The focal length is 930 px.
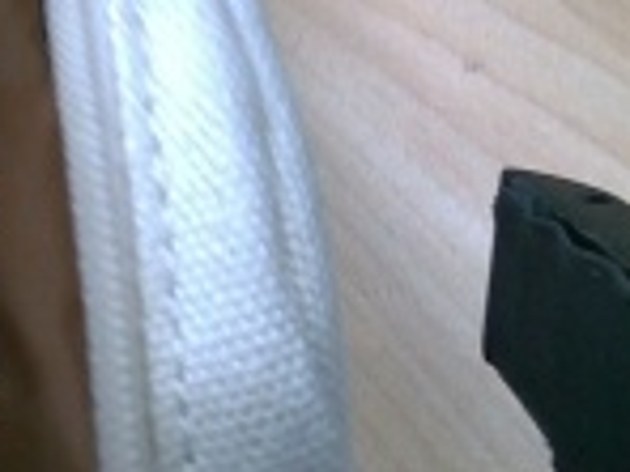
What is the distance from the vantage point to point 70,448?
0.482 ft

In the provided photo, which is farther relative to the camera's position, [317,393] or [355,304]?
[355,304]

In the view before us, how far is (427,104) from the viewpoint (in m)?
0.187

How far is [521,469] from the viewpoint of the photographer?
0.501 ft

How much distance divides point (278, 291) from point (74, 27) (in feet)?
0.074

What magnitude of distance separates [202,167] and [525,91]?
140 millimetres

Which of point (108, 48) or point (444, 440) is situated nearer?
point (108, 48)

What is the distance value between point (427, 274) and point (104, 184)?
11.6 cm

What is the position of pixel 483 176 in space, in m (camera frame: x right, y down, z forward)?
(0.030, -0.011, 0.179)

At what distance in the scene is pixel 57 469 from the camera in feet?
0.475

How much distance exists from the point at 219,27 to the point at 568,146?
12.9 centimetres

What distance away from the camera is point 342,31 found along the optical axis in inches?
7.75

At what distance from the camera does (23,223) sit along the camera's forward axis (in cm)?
16.7

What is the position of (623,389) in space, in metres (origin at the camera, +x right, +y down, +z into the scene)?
(0.025, 0.012, 0.083)

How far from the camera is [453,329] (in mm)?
164

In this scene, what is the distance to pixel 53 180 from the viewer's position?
6.74 inches

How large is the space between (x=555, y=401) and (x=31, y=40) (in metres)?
0.137

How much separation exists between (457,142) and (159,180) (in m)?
0.130

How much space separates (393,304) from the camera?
16.6 cm

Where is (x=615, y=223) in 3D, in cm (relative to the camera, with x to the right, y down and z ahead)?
(2.7, -0.1, 9.2)
